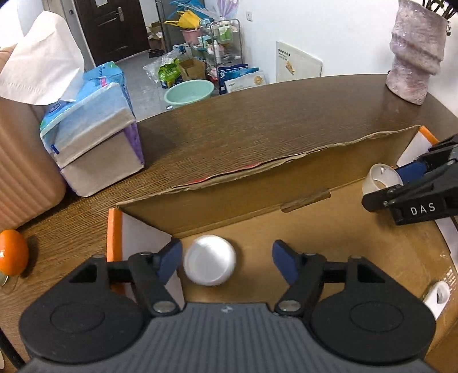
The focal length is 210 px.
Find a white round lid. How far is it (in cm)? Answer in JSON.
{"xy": [209, 260], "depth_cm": 15.8}
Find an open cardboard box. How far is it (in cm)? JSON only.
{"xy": [329, 229], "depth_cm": 18.3}
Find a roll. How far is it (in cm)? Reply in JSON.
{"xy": [379, 178], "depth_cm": 19.0}
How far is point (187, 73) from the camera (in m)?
1.79
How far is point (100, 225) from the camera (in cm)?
21.2
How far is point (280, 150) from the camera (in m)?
0.25
